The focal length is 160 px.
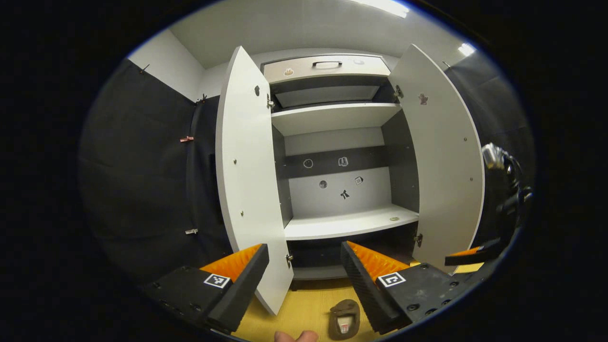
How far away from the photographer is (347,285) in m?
0.45

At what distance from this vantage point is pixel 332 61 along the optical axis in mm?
461

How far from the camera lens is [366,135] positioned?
72.2 cm

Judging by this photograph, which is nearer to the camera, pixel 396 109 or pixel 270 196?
pixel 270 196

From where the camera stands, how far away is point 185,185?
2.629 ft

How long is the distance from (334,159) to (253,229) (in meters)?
0.56

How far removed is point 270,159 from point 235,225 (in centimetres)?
26.4

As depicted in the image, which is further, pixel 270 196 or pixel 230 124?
pixel 270 196

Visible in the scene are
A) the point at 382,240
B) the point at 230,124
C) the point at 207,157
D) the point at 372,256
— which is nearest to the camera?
the point at 372,256

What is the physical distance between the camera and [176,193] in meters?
0.71

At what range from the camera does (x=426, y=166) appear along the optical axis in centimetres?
35.2

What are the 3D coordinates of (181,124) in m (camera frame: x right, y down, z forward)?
(-0.918, -0.399, 0.824)

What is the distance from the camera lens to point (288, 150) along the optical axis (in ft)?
2.48

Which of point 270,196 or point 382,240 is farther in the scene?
point 382,240

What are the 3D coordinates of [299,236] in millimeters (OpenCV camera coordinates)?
(-15, 238, 446)

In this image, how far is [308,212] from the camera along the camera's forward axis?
0.74 metres

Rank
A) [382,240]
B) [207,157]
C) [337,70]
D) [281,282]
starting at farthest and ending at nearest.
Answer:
1. [207,157]
2. [382,240]
3. [337,70]
4. [281,282]

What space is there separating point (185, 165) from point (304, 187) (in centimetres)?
84.9

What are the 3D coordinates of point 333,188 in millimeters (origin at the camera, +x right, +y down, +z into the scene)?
(143, 96, 730)

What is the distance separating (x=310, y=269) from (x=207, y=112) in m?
1.38

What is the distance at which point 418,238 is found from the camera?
0.37 metres

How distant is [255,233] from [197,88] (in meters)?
1.69

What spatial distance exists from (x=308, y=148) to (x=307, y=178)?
0.17 meters
